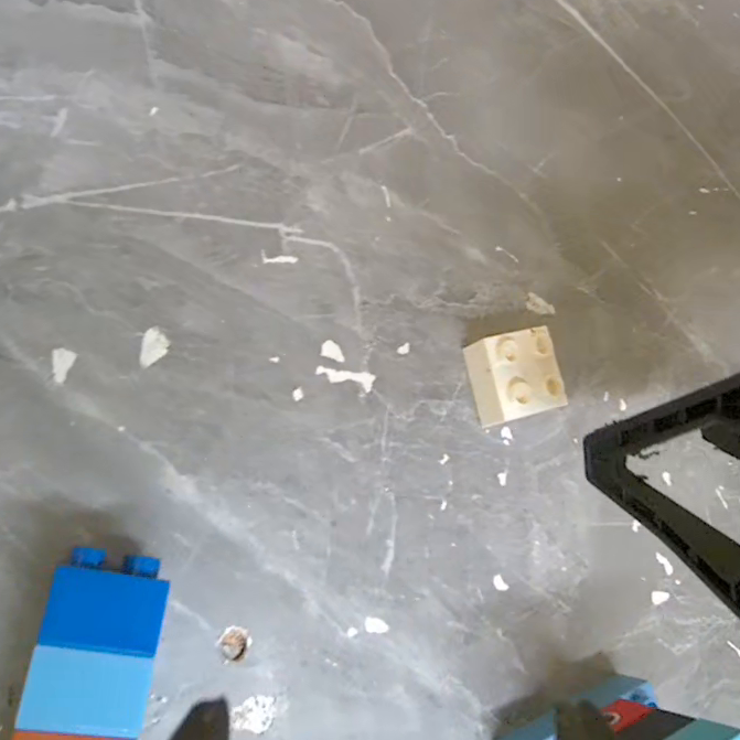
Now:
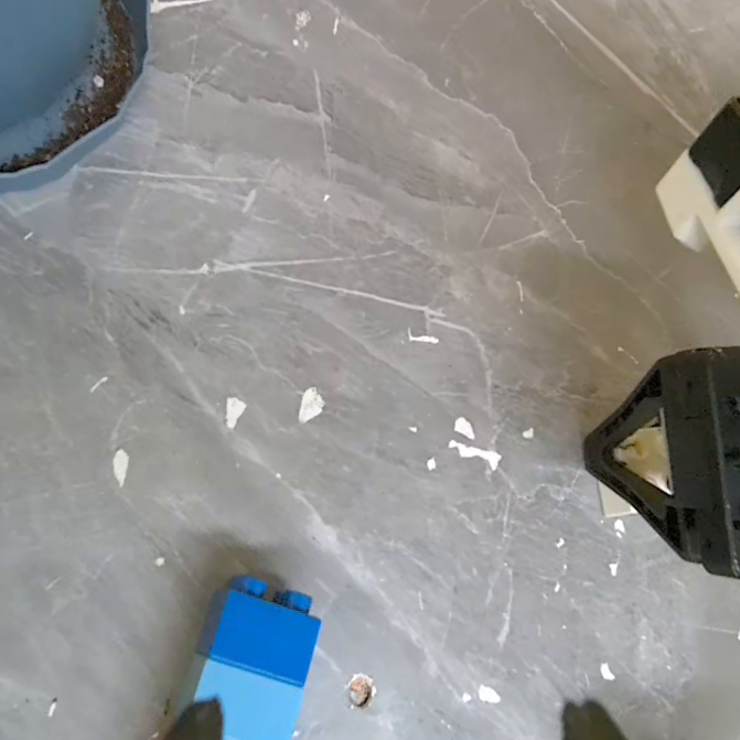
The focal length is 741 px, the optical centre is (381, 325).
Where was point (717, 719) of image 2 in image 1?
[614, 612]
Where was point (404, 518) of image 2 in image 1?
[270, 456]
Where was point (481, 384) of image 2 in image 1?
[348, 302]
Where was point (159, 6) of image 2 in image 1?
out of view
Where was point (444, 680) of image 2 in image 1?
[327, 619]
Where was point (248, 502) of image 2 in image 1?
[88, 462]
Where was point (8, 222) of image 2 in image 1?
out of view
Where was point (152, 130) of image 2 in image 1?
out of view
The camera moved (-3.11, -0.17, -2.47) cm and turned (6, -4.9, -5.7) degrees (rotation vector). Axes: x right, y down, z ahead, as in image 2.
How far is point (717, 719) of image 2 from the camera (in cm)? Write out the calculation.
Match in image 1: (614, 612)
Lens distortion: small, but non-square pixels can throw off triangulation
Estimated depth ≈ 30.6 cm
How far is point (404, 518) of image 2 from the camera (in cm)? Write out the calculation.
Match in image 1: (270, 456)
Lens distortion: small, but non-square pixels can throw off triangulation
Estimated depth ≈ 28.4 cm
